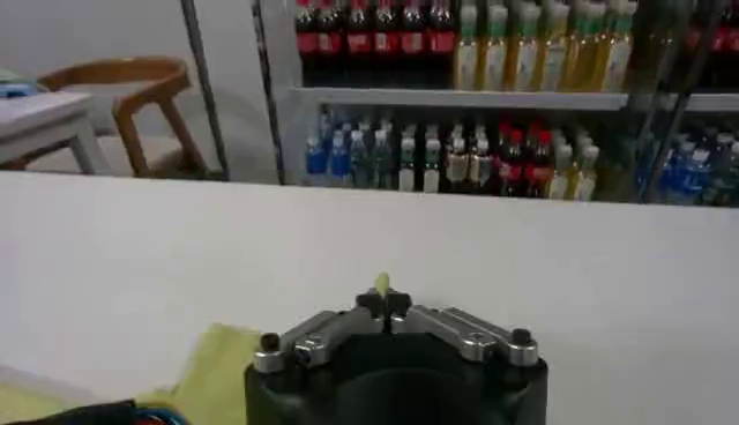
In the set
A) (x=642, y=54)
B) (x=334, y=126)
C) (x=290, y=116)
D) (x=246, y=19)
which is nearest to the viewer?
(x=642, y=54)

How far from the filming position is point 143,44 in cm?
172.8

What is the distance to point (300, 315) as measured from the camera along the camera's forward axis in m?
0.249

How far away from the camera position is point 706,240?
0.307 metres

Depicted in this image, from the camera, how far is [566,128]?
1161mm

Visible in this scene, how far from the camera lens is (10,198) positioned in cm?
40.9

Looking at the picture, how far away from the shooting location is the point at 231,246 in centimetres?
31.9

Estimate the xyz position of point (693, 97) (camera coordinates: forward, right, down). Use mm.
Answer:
(890, 752, -287)

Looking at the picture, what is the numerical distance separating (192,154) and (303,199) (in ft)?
4.011

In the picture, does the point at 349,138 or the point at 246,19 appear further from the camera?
the point at 246,19

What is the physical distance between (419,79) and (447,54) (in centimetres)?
9.4

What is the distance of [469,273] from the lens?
28.1 cm

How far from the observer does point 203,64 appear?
5.592 ft

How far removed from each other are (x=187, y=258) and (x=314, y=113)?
3.383ft

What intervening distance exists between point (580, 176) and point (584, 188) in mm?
40

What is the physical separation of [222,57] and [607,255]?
70.51 inches

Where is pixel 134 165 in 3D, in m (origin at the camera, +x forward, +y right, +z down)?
(1.177, -0.743, -0.168)

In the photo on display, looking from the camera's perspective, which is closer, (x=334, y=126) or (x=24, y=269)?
(x=24, y=269)

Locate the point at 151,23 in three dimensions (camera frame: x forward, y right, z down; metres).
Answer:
(1.668, -0.980, -0.864)

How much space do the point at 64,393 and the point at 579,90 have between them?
1120mm

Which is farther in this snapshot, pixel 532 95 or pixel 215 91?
pixel 215 91

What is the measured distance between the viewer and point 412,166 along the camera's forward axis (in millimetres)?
1154

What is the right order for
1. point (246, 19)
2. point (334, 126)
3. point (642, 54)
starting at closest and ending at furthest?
point (642, 54)
point (334, 126)
point (246, 19)
